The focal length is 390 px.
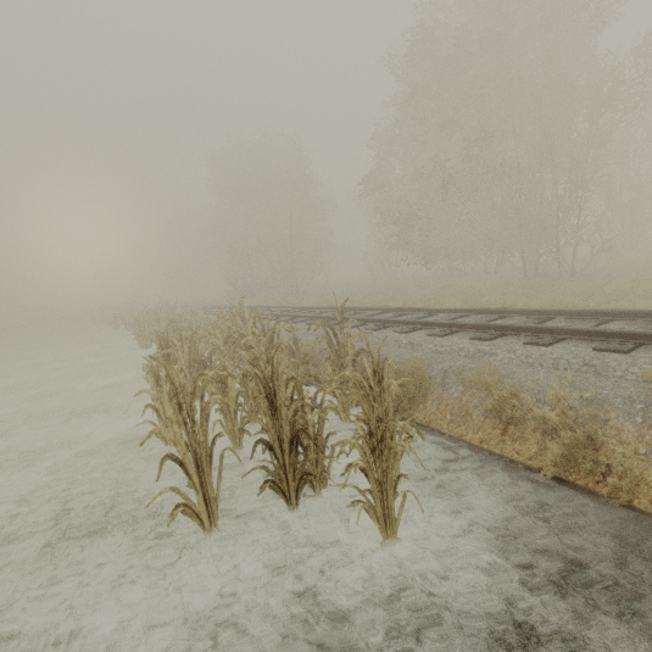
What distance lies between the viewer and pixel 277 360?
5348mm

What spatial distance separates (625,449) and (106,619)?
4781mm

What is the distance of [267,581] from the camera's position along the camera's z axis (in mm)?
3349

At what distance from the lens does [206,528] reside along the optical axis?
12.8 feet

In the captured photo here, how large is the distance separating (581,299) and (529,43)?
16460 mm

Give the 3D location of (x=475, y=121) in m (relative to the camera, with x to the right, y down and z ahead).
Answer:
(7.88, -10.87, 21.21)

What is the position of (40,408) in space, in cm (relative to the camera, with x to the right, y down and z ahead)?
(-762, 221, 995)

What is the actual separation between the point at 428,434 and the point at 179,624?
3.66 meters

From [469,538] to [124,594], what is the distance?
3115mm

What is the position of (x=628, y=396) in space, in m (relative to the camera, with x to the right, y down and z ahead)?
(3.27, 0.77, 4.45)

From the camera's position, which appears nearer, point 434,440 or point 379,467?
point 379,467

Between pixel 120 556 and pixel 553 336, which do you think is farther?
pixel 553 336

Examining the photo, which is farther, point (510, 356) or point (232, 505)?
point (510, 356)

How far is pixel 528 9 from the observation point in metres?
18.5

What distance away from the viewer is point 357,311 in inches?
515

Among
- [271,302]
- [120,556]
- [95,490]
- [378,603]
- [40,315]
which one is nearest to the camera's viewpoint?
[378,603]

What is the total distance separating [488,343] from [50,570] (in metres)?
6.77

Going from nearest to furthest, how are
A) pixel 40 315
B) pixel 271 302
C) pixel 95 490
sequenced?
pixel 95 490 → pixel 271 302 → pixel 40 315

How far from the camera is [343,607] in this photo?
3016mm

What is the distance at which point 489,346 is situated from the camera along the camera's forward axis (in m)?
6.76

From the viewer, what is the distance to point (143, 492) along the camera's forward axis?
201 inches

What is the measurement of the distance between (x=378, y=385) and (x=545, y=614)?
2.23m
